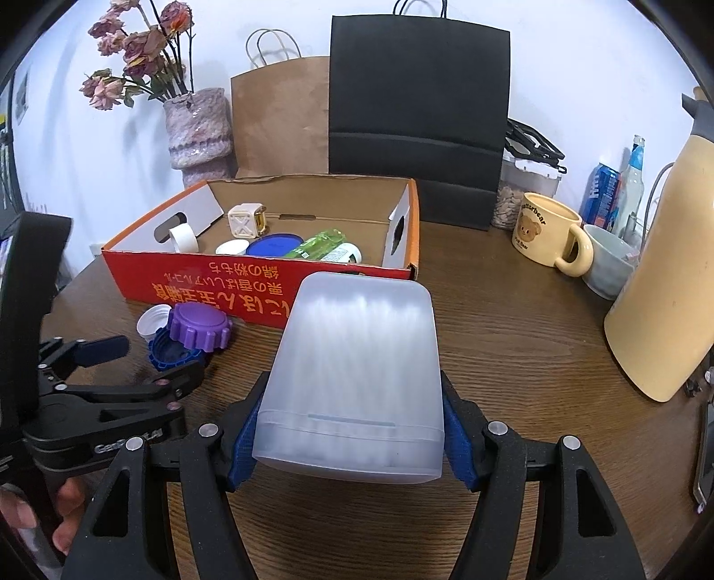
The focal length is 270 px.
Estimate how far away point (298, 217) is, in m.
0.39
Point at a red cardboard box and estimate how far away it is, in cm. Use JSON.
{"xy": [375, 212], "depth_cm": 36.4}
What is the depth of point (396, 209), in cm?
34.9
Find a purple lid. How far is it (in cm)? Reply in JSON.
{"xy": [197, 325], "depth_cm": 17.3}
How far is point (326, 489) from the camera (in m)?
0.12
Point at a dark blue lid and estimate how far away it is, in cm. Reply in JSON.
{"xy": [273, 244], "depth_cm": 29.3}
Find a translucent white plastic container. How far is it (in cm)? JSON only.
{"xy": [350, 405], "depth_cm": 8.1}
